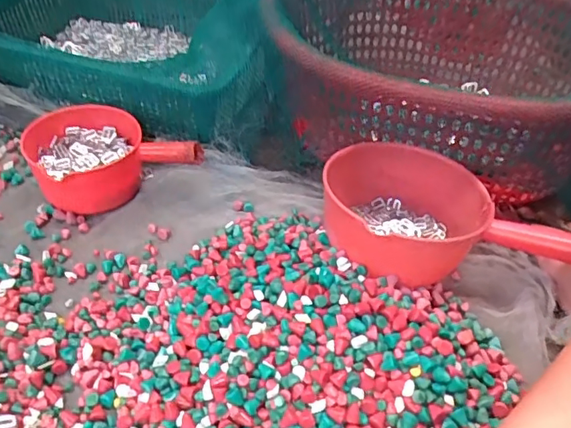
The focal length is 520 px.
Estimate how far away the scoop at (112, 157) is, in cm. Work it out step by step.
Opposite edges: (21, 153), (204, 153)
Actual span ≈ 24.5 cm
Span in pixels = 204 - 21 = 183 px
Depth = focal length · actual span / span in pixels = 520 · 24.5 / 183 = 69.6 cm
